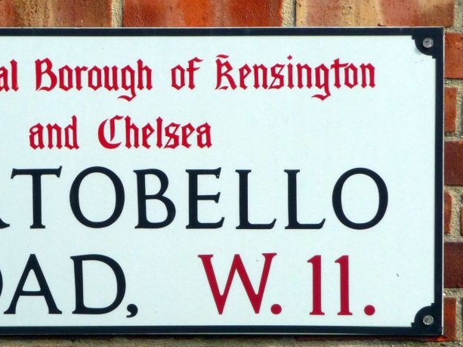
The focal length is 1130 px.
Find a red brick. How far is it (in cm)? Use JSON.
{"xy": [202, 6], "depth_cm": 154.6}
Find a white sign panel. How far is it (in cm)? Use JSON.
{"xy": [120, 181], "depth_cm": 153.2}
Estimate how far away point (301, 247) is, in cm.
153.1
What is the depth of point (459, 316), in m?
1.549
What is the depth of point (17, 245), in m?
1.533
